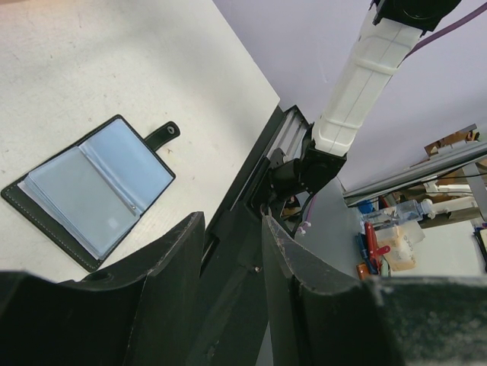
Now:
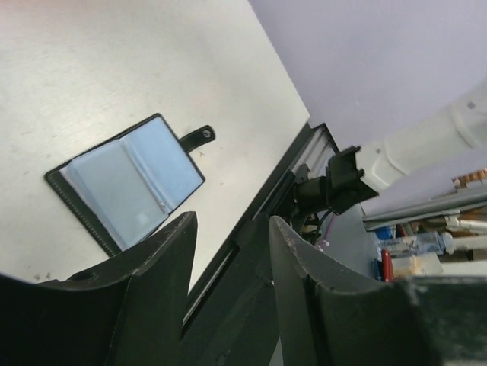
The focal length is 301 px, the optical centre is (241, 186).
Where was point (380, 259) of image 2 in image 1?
[363, 232]
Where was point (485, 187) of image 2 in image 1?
[456, 151]
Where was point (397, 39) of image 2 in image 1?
[356, 13]
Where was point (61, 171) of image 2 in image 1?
[18, 185]
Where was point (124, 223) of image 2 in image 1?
[93, 230]
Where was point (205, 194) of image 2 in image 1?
[177, 191]
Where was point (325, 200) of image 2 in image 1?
[298, 181]
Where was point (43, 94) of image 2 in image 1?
out of view
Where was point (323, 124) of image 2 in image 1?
[295, 106]
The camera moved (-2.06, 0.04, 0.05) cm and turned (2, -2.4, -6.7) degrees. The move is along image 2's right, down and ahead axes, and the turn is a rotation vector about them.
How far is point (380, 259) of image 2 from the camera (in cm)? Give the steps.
Same point in image 1: (363, 232)
Lens distortion: small
Without the rotation = (363, 232) rotated by (-2, 2.4, 6.7) degrees = (372, 259)
Disparity in x = 372 - 380 = -8 px, too small to triangulate
Depth ~ 83.2 cm
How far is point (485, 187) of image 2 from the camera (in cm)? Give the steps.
Same point in image 1: (456, 151)
Lens distortion: small
Without the rotation = (456, 151) rotated by (-2, 2.4, 6.7) degrees = (477, 187)
Disparity in x = 477 - 485 = -8 px, too small to triangulate
Depth ~ 67.8 cm
